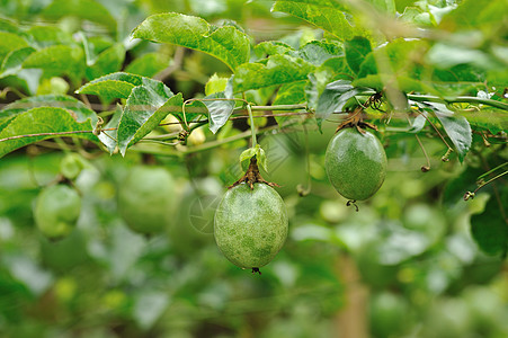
depth to point (176, 23) - 59 centimetres.
d(the large green leaf @ (197, 36), the green passion fruit @ (250, 225)) - 15 centimetres.
the green passion fruit @ (250, 225) distance from viewpoint - 57 centimetres.
Euclidean point (176, 23)–point (254, 180) - 13 centimetres.
point (351, 176) distance from viewpoint - 59 centimetres.
point (254, 180) distance from lens - 60 centimetres.
